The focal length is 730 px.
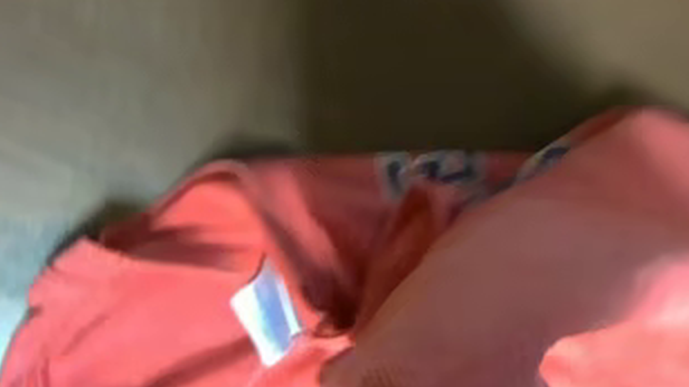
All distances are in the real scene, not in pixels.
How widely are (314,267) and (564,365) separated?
0.133m

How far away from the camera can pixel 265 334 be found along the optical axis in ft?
0.990

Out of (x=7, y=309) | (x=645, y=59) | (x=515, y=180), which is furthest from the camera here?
(x=645, y=59)

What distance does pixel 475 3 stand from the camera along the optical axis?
331mm

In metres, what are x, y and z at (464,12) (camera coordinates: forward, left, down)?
(0.330, -0.056, -0.084)

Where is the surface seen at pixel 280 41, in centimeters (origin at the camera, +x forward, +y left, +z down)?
(31.2, 2.6, -6.5)

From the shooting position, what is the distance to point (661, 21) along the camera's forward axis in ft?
1.161

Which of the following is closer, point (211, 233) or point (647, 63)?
point (211, 233)

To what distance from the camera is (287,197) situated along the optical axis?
0.309 meters

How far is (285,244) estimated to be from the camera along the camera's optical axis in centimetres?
30.4

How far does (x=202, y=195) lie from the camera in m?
0.302

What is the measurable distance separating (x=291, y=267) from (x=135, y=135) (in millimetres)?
82

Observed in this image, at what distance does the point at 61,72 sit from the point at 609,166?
0.239 meters

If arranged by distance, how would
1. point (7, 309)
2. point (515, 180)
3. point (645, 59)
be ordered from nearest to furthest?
point (7, 309), point (515, 180), point (645, 59)

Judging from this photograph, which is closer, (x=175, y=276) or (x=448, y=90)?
(x=175, y=276)

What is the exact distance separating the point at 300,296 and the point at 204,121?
0.268 feet

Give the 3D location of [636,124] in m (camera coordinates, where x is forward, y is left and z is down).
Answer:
(0.335, -0.141, -0.033)

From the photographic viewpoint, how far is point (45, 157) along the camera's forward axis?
0.969 ft

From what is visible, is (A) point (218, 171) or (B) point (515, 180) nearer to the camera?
(A) point (218, 171)

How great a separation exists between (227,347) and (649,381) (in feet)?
0.687

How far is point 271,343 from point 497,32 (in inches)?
6.78

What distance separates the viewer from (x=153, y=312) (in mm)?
299

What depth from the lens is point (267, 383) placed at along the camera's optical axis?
30.5 cm
